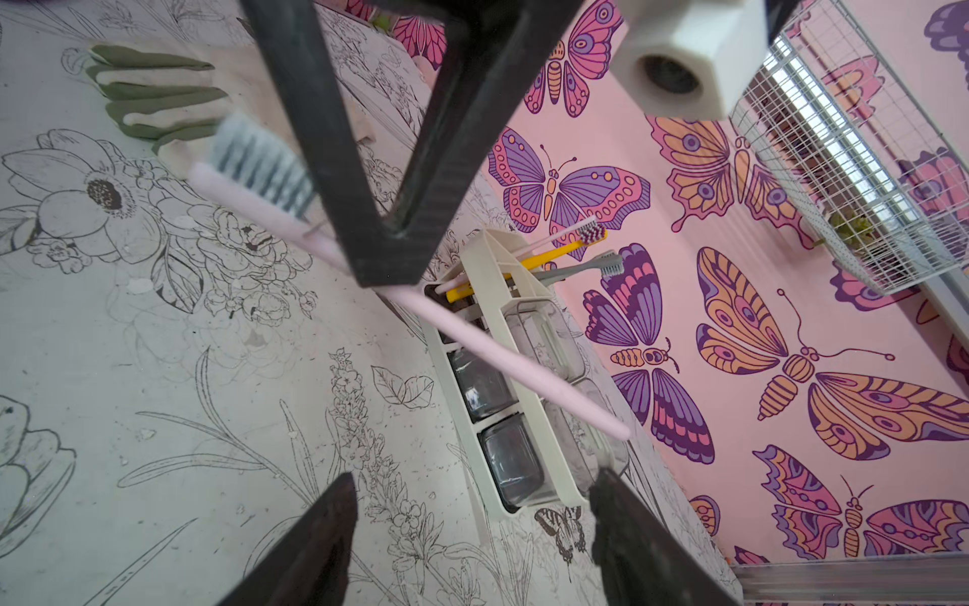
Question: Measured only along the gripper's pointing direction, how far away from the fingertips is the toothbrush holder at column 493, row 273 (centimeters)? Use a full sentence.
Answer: The along-axis distance from the fingertips to the toothbrush holder at column 493, row 273 works out to 21.1cm.

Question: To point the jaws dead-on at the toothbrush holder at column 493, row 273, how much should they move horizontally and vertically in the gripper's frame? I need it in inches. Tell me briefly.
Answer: Go 0.5in right and 1.1in down.

